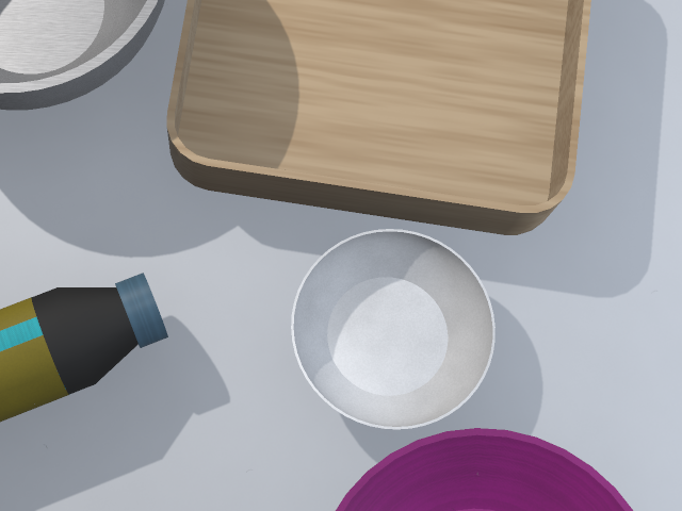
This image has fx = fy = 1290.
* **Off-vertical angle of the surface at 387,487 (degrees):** 56
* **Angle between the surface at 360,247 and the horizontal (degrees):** 55
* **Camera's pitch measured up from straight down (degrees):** 15
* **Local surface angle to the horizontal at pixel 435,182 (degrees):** 0
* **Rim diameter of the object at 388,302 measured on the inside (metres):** 0.085
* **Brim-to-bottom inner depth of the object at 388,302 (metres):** 0.019
